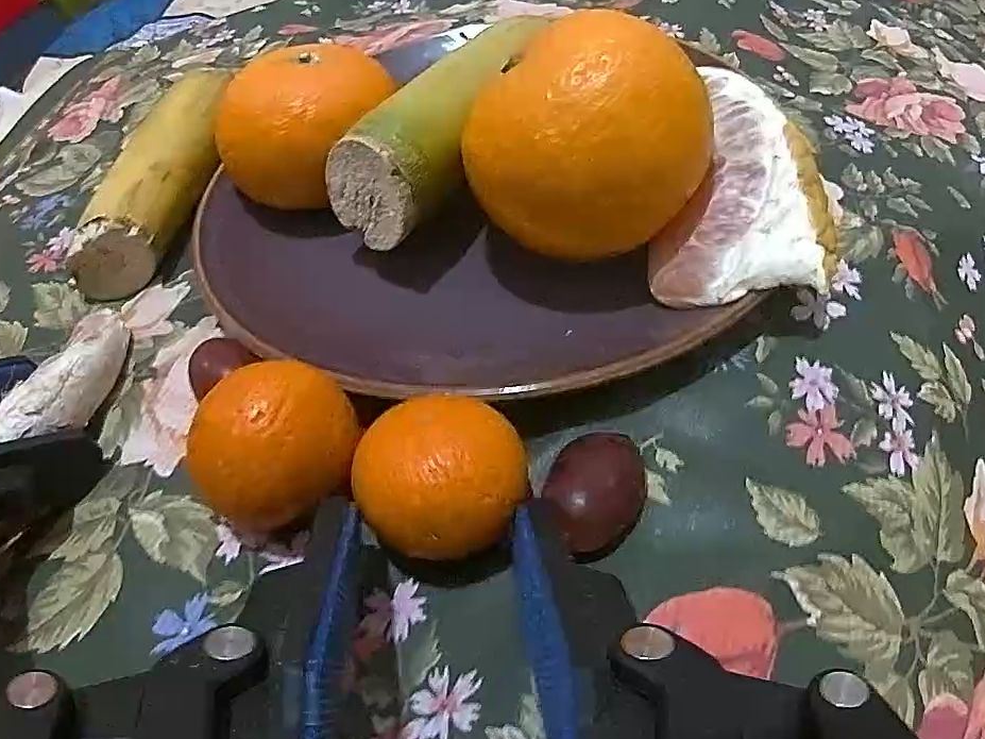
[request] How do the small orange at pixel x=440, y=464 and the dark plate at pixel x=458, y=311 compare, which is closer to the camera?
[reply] small orange
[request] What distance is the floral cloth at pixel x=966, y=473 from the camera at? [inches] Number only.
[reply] 4.8
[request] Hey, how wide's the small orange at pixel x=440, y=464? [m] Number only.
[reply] 0.032
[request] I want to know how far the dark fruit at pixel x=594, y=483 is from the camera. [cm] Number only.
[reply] 11.9
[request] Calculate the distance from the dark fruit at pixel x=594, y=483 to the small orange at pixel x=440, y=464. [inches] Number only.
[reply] 1.2
